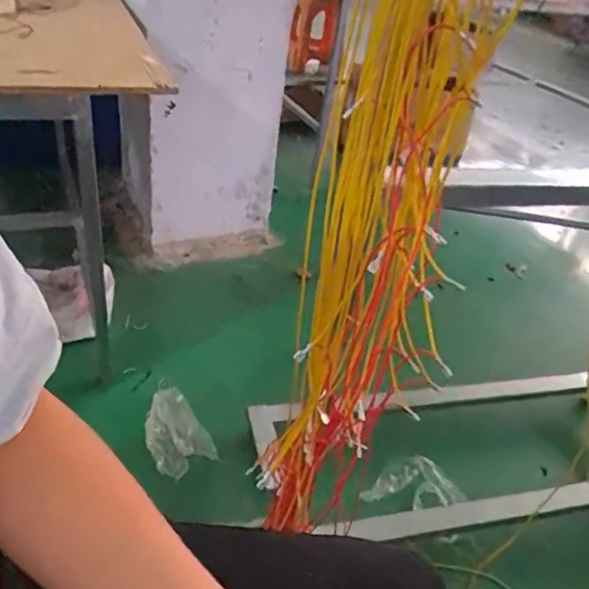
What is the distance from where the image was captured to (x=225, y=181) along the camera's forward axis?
66.27 inches

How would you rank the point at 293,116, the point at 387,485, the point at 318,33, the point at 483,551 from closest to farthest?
the point at 483,551 < the point at 387,485 < the point at 293,116 < the point at 318,33

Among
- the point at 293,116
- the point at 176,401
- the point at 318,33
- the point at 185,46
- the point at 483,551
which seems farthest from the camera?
the point at 318,33

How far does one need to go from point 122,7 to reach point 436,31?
1129 mm

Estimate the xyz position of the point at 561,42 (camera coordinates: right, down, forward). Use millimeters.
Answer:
(959, -906, 2044)

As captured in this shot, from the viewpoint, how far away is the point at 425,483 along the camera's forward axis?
1.154 m

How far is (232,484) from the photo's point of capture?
1157 mm

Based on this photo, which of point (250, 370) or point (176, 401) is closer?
point (176, 401)

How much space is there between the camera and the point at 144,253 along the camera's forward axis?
165.7 centimetres

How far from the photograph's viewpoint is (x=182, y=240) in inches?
69.19

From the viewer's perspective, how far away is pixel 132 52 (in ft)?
3.890

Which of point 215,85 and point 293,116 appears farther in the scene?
point 293,116

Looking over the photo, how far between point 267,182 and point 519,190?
1.069 m

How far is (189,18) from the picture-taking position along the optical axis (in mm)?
1411

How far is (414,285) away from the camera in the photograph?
0.454 metres

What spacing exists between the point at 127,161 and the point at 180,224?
0.787ft

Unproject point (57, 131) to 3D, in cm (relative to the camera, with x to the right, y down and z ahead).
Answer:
(-40.5, -28.0, 97.4)

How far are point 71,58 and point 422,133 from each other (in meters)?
1.098

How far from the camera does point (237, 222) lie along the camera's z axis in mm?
1715

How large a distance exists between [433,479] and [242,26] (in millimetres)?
1122

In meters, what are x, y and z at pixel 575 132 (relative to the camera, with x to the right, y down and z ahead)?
(1.173, -0.677, 2.376)

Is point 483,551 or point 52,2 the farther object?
point 52,2

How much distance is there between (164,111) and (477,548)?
3.923 ft
